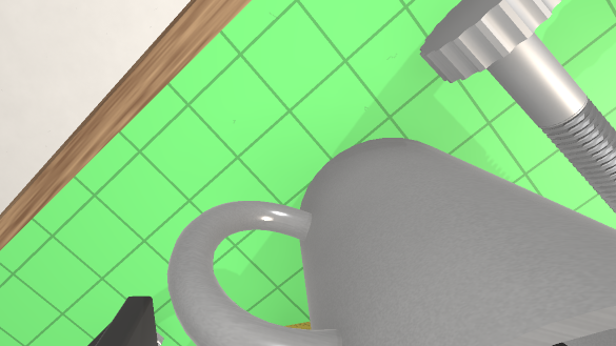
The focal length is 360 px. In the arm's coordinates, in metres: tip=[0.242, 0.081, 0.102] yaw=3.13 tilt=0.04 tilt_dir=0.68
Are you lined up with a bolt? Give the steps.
Bolt: pixel (529, 64)
Spot straight below the gripper: (298, 225)
Offset right in the image ≈ 0.069 m
Offset up in the image ≈ 0.063 m
Image right, in the arm's axes = (cos(yaw), sin(yaw)) = (cos(3.13), sin(3.13)) = (-1.000, 0.012)
Image up, in the arm's axes = (-sin(yaw), cos(yaw)) = (-0.012, -1.000)
Move = offset right × image right + offset up × image up = 0.069 × (-1.000, 0.012) + 0.063 × (-0.012, -1.000) = (-0.070, -0.062) m
New position = tip + move = (0.242, 0.081) + (-0.070, -0.062) = (0.172, 0.019) m
Length of the move = √((-0.070)² + (-0.062)²) = 0.094 m
Lined up (within 0.02 m)? 0.094 ≥ 0.02, so no
